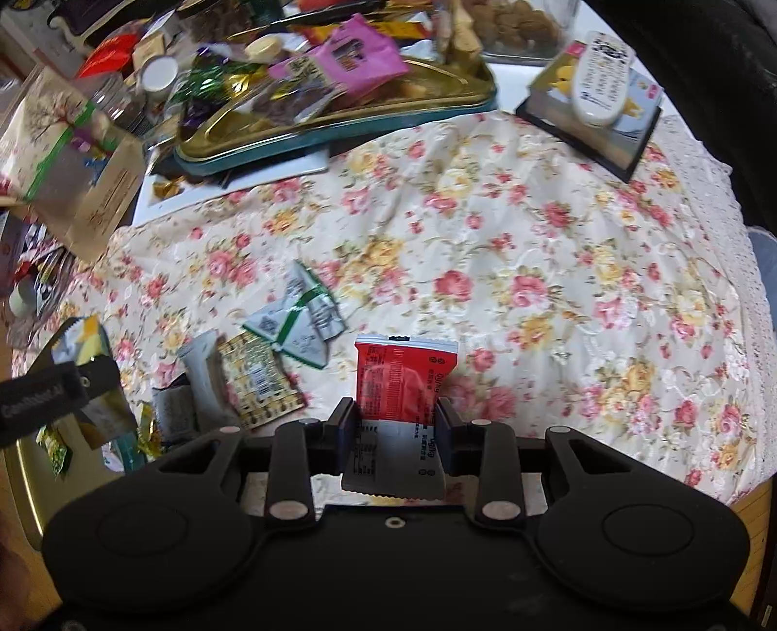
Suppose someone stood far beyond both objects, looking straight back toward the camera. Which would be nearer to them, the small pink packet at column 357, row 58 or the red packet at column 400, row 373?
The small pink packet.
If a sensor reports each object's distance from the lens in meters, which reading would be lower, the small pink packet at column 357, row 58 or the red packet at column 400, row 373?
The red packet.
